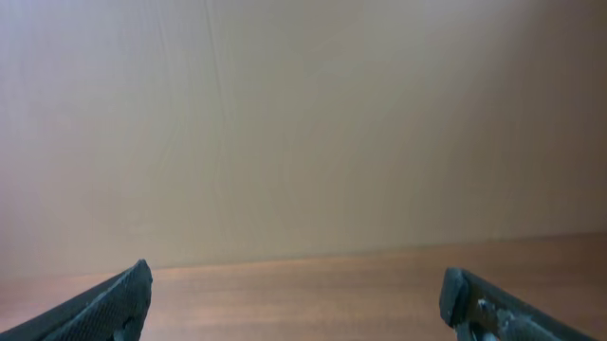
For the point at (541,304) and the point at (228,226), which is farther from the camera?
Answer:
The point at (228,226).
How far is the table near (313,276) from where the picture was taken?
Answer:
Roughly 58.2 centimetres.
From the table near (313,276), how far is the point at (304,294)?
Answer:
Roughly 5.1 centimetres.
